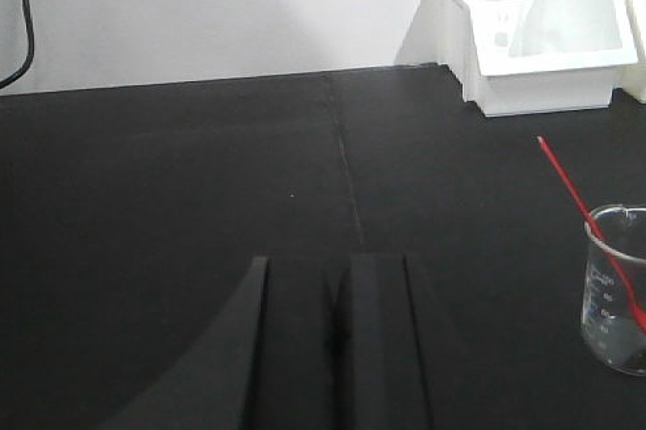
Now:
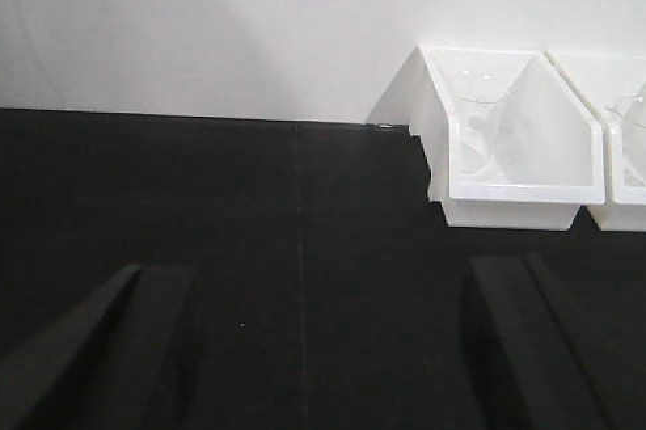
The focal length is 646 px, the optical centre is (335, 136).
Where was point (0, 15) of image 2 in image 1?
out of view
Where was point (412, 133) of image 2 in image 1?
[440, 63]
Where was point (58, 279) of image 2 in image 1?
[112, 185]
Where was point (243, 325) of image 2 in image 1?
[293, 196]
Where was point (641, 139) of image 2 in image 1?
out of view
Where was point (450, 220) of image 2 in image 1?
[486, 111]
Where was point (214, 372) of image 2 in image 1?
[268, 226]
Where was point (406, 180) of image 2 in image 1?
[440, 95]
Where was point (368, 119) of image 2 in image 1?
[397, 61]
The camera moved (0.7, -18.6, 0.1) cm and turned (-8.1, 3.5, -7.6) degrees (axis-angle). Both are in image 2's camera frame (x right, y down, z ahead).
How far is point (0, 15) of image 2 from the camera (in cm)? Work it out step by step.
In image 1: out of view, so can't triangulate
Depth ≈ 71.1 cm
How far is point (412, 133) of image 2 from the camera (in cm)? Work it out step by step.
In image 1: (440, 63)
Lens distortion: small
Corrected for the turn = (440, 63) rotated by (8.1, -3.5, 7.6) degrees = (417, -18)
Shift in y = -18 - 133 = -151 px
Pixels from centre = -18 - 136 = -154 px
Depth = (focal length * move down - pixels from centre * move ahead) / shift = (646 * (-18.6) - (-154) * 0.1) / (-151) = (-12015.6 - (-15.4)) / (-151) = -12000.2 / (-151) = 79.5 cm
